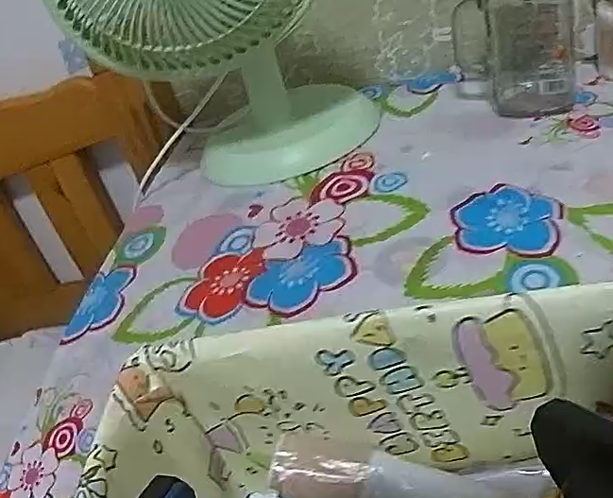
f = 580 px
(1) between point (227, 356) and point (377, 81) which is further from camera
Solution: point (377, 81)
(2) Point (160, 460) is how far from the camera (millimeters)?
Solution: 190mm
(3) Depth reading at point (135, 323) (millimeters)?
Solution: 388mm
